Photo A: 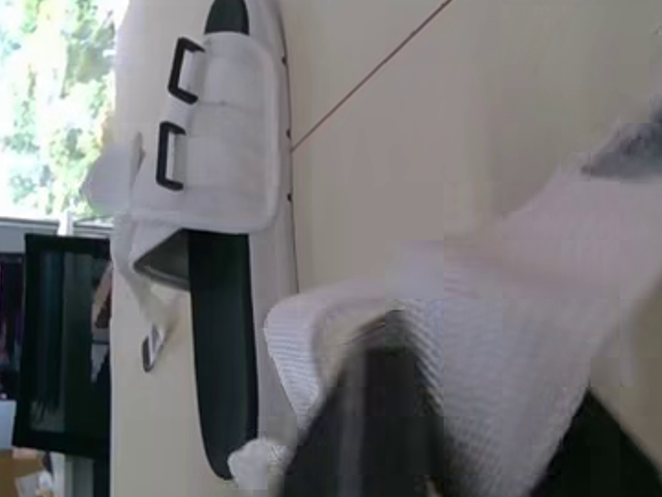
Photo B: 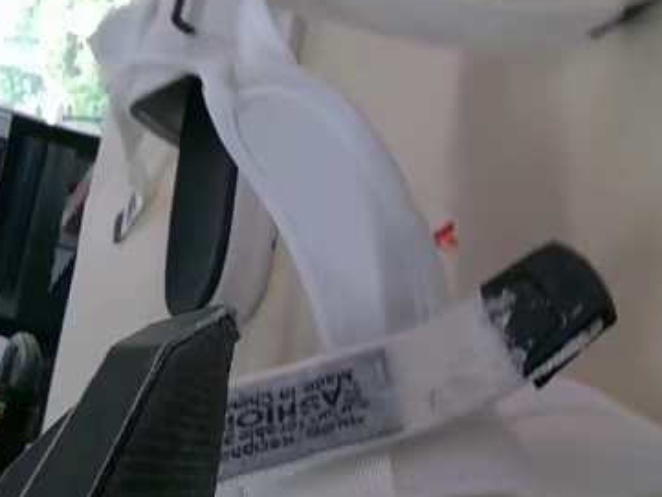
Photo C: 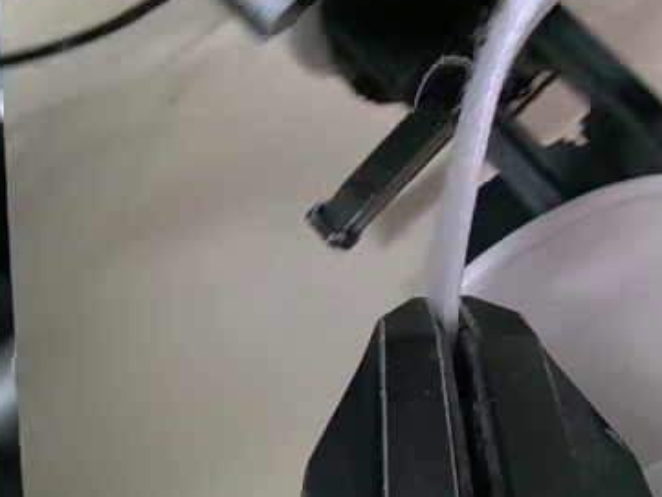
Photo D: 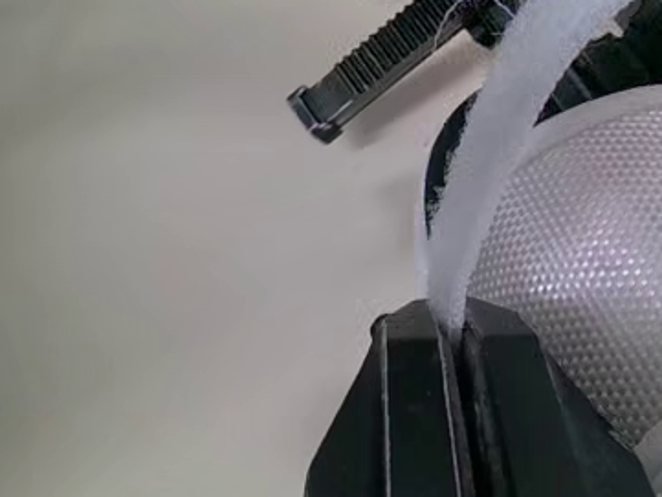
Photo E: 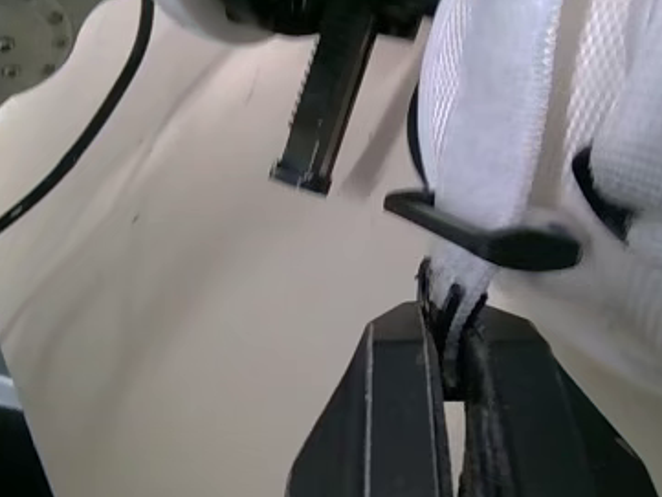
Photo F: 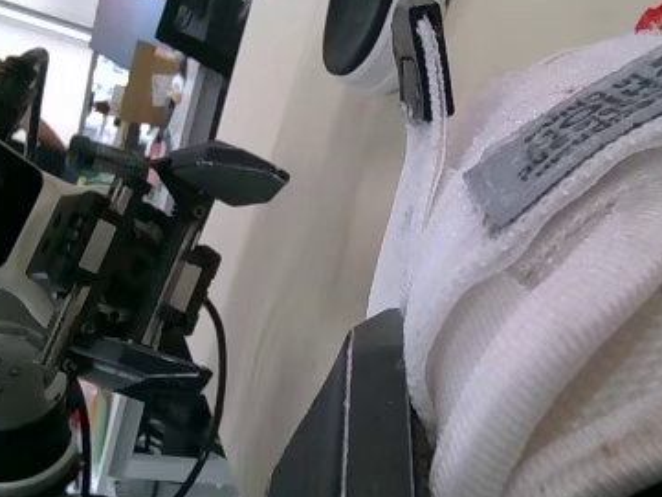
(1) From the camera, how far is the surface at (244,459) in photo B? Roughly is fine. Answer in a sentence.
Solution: Seen from the camera, the surface at (244,459) in photo B lies at a depth of 109 millimetres.
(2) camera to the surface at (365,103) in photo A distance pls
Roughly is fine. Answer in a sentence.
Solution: The camera sees the surface at (365,103) in photo A at a depth of 279 millimetres.
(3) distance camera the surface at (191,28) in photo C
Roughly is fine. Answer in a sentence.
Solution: The camera sees the surface at (191,28) in photo C at a depth of 274 millimetres.
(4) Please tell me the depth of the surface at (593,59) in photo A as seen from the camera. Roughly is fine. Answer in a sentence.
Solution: In camera coordinates, the surface at (593,59) in photo A has a depth of 170 millimetres.
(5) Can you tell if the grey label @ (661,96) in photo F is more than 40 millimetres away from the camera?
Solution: Yes
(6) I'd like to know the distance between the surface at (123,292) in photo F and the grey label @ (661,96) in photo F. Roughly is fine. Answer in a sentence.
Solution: A string stretched from the surface at (123,292) in photo F to the grey label @ (661,96) in photo F would measure 236 millimetres.
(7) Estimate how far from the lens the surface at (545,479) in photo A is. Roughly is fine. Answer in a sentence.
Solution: From the lens, the surface at (545,479) in photo A is about 59 millimetres away.
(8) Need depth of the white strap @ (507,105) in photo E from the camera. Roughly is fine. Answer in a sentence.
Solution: Relative to the camera, the white strap @ (507,105) in photo E sits at a depth of 83 millimetres.
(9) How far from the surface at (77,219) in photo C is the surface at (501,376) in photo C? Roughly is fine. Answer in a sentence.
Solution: The surface at (77,219) in photo C lies at a distance from the surface at (501,376) in photo C of about 209 millimetres.
